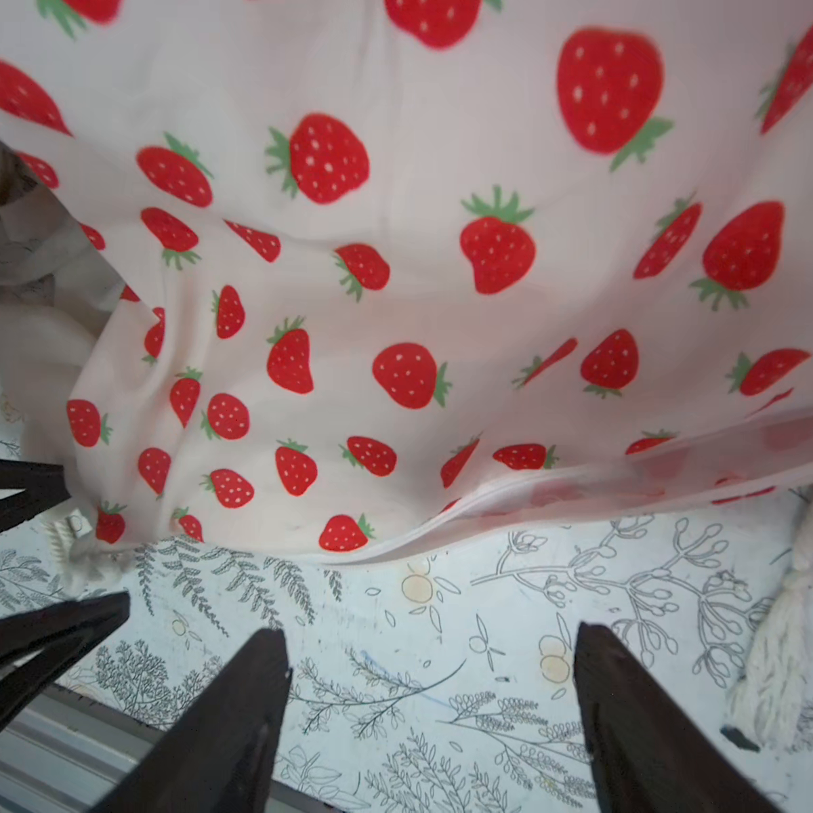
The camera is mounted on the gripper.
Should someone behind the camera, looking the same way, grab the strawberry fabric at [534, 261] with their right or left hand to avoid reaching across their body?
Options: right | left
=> right
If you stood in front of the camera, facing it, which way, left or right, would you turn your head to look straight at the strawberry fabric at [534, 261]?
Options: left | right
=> left
